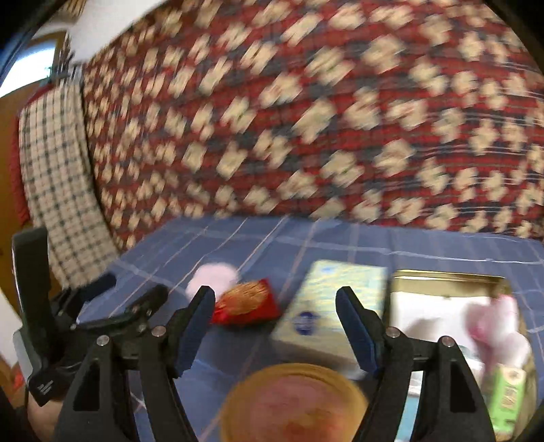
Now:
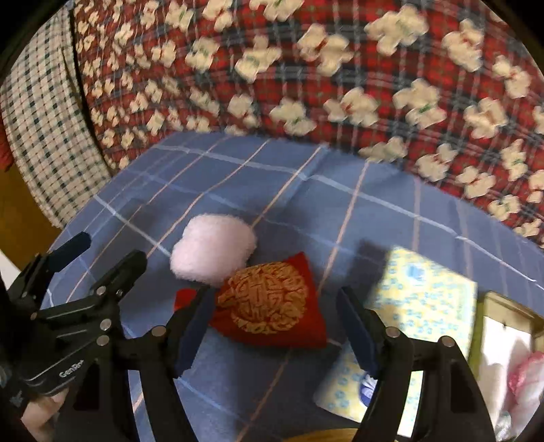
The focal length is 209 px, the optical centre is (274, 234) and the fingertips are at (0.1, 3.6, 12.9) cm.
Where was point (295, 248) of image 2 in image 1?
[263, 278]
